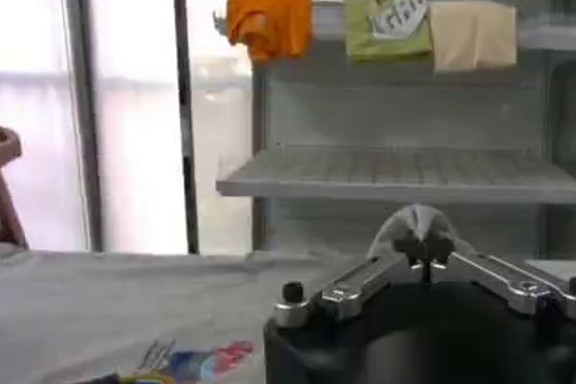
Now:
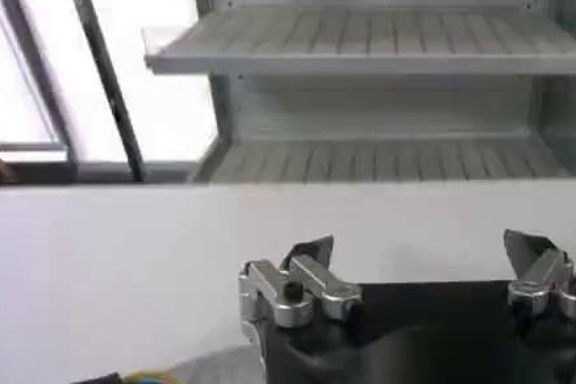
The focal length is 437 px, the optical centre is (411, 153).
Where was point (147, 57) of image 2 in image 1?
[218, 181]
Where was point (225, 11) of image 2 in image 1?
[275, 149]
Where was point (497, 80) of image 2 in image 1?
[504, 213]
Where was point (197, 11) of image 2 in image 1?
[252, 148]
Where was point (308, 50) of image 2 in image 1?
[348, 180]
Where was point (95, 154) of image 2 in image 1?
hidden
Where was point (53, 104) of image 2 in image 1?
[97, 226]
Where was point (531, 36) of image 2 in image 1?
[533, 173]
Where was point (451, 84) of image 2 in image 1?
[464, 216]
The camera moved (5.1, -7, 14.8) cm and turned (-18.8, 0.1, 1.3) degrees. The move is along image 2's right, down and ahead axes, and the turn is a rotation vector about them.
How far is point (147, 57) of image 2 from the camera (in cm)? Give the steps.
Same point in image 1: (218, 181)
Lens distortion: small
With the camera's turn undone = (218, 181) rotated by (18.8, -0.1, -1.3) degrees = (210, 39)
Shift in x = 210 − 147 = 63 px
Pixels from centre = 210 − 411 = -201 px
Depth = (focal length × move right − pixels from centre × move ahead) / shift = (437 × 5.1 − (-201) × 14.8) / 63 = (2228.7 − (-2974.8)) / 63 = 5203.5 / 63 = 82.6 cm
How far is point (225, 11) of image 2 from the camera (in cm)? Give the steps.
Same point in image 1: (275, 149)
Lens distortion: small
With the camera's turn undone = (275, 149) rotated by (18.8, -0.1, -1.3) degrees = (264, 3)
Shift in x = 264 − 225 = 39 px
Pixels from centre = 264 − 411 = -147 px
Depth = (focal length × move right − pixels from centre × move ahead) / shift = (437 × 5.1 − (-147) × 14.8) / 39 = (2228.7 − (-2175.6)) / 39 = 4404.3 / 39 = 112.9 cm
